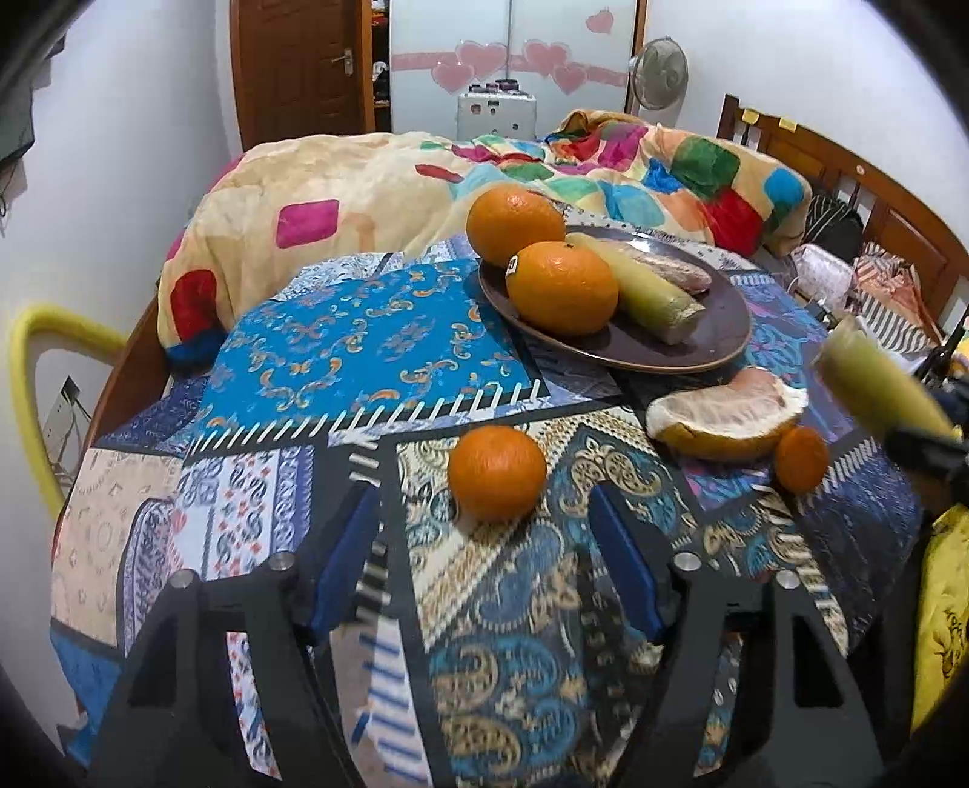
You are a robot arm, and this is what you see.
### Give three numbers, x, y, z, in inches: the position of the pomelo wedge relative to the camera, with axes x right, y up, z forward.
[4.5, -0.4, 6.0]

